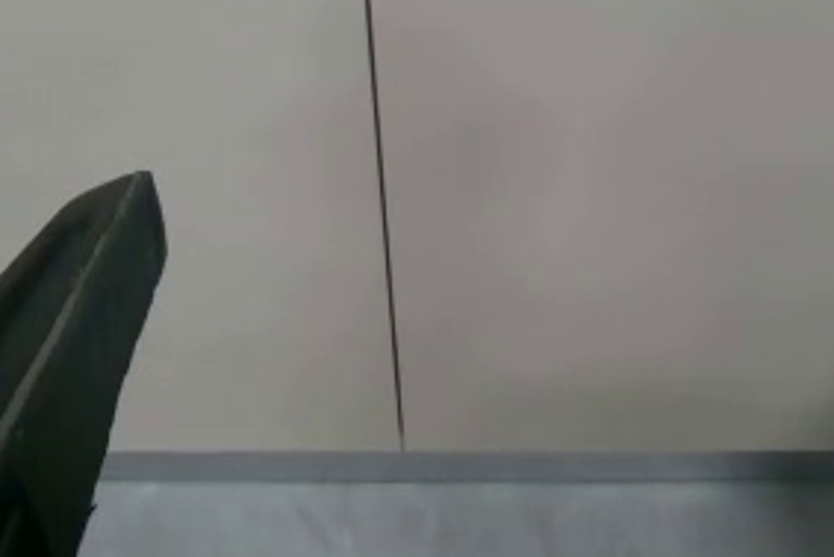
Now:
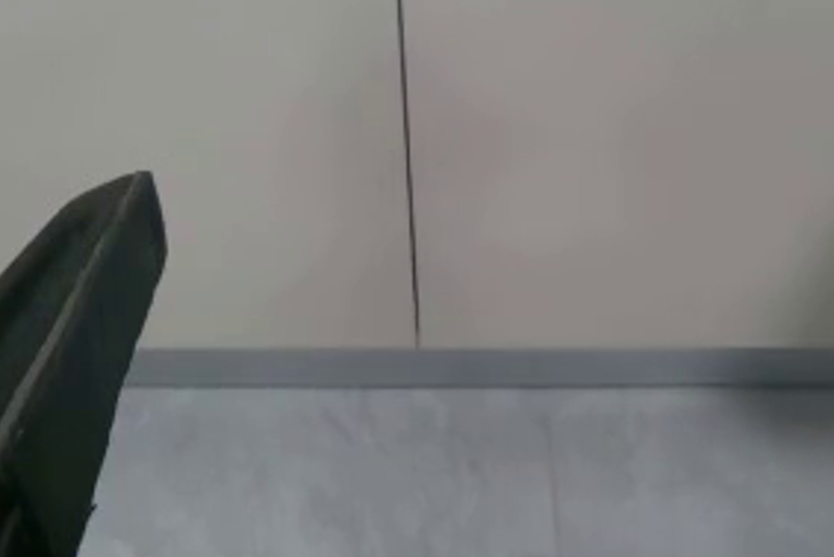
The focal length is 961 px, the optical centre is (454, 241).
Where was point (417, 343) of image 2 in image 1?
[400, 446]
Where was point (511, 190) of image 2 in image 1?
[506, 290]
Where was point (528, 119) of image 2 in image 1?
[527, 215]
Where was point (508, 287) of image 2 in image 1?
[503, 390]
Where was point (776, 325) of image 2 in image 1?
[805, 430]
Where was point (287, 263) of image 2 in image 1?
[253, 365]
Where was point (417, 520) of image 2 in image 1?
out of view
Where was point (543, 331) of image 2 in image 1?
[543, 435]
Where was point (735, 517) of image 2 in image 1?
out of view
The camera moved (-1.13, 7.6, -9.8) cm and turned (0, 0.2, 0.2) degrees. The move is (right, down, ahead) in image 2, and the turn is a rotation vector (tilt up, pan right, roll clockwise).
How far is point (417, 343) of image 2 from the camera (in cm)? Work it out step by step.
Match in image 1: (400, 446)
Lens distortion: small
With the camera's turn undone = (400, 446) rotated by (0, -0.2, -0.2) degrees = (397, 446)
Disparity in y = 446 − 343 = 103 px
Pixels from centre = 446 − 241 = 205 px
Depth = (focal length × move down − pixels from centre × move ahead) ÷ disparity = (961 × 7.6 − 205 × (-9.8)) ÷ 103 = (7303.6 − (-2009)) ÷ 103 = 9312.6 ÷ 103 = 90.4 cm
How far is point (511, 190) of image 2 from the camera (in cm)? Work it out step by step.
Match in image 1: (506, 290)
Lens distortion: small
With the camera's turn undone = (506, 290) rotated by (0, -0.2, -0.2) degrees = (503, 290)
Disparity in y = 290 − 190 = 100 px
Pixels from centre = 290 − 241 = 49 px
Depth = (focal length × move down − pixels from centre × move ahead) ÷ disparity = (961 × 7.6 − 49 × (-9.8)) ÷ 100 = (7303.6 − (-480.2)) ÷ 100 = 7783.8 ÷ 100 = 77.8 cm
